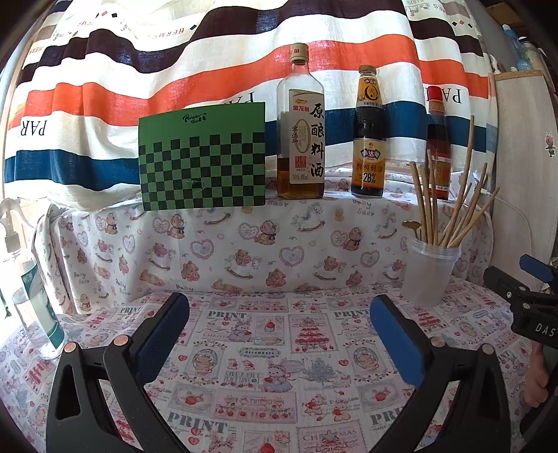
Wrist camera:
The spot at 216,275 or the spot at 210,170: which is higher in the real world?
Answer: spot at 210,170
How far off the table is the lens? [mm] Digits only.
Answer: 187
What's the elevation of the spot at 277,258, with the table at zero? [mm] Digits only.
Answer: 62
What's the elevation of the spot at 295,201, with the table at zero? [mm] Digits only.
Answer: 144
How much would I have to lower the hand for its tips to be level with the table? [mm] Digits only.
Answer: 116
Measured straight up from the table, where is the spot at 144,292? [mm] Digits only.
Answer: 0
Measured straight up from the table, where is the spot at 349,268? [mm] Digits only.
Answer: 38
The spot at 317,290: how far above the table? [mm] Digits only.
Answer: 0
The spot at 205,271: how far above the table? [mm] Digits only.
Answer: 43
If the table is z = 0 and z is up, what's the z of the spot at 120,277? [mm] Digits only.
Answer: 26
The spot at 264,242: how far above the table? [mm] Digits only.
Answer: 85
